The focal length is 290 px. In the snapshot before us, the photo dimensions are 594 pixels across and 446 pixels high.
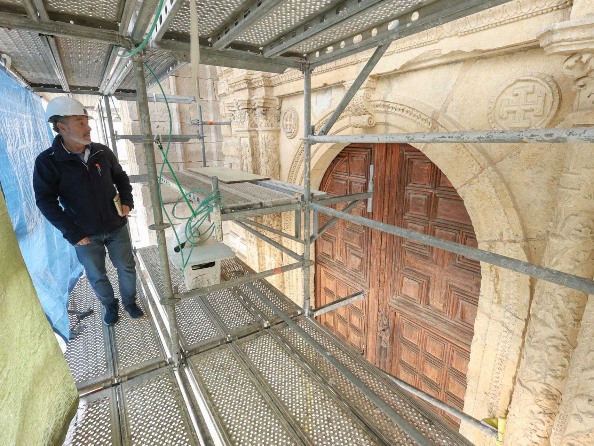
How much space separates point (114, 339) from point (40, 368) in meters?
0.95

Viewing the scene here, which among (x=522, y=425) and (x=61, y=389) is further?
(x=522, y=425)

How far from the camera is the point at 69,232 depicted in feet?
6.88

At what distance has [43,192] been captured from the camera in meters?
2.03

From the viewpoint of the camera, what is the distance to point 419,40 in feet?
7.69

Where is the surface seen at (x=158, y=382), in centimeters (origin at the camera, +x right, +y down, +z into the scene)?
(-89, 102, 187)

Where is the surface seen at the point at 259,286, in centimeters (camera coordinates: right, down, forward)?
(-39, 67, 302)

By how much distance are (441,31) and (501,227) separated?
1.57m

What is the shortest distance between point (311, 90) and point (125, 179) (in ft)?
7.97

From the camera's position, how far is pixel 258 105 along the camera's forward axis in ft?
14.3

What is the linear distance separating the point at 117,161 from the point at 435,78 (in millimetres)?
2839

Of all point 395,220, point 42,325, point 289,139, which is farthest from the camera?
point 289,139

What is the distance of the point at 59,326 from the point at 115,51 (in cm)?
211

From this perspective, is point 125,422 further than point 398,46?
No

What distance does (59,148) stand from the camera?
2090 millimetres

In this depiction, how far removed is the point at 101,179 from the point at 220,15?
1582 millimetres

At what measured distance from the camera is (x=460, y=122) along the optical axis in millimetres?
2235

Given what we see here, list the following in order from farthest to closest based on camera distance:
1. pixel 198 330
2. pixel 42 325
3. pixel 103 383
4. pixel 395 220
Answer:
pixel 395 220 → pixel 198 330 → pixel 103 383 → pixel 42 325

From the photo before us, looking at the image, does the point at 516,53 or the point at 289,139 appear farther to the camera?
the point at 289,139

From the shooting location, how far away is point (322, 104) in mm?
3522

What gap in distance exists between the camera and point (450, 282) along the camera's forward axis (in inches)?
110

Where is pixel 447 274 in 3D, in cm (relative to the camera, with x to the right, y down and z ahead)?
(149, 50, 280)

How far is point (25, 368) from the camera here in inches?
51.8
